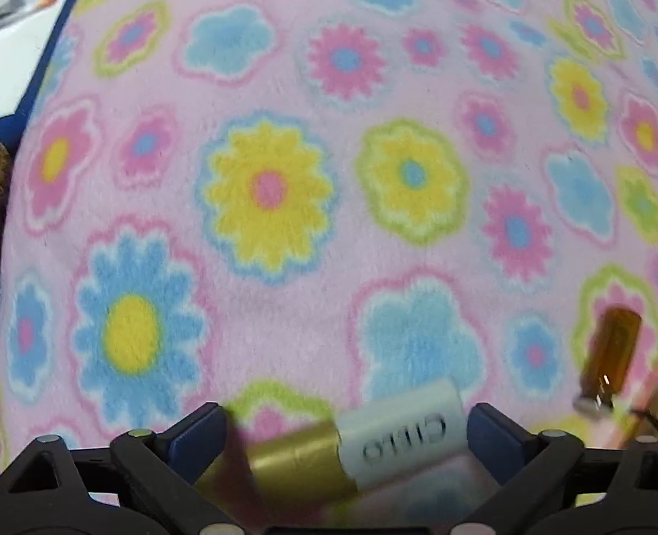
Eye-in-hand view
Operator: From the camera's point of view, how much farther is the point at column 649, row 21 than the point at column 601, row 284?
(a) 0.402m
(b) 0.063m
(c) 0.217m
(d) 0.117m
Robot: (d) 0.117m
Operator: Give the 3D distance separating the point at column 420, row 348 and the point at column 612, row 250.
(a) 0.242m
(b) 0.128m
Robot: (b) 0.128m
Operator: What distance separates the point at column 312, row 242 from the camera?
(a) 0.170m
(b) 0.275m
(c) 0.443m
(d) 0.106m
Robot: (a) 0.170m
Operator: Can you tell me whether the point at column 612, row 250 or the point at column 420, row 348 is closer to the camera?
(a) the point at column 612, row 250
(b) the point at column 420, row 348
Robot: (b) the point at column 420, row 348
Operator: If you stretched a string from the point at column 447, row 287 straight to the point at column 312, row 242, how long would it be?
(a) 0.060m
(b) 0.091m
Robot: (a) 0.060m
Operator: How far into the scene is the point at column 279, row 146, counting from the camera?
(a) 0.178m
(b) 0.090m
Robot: (a) 0.178m
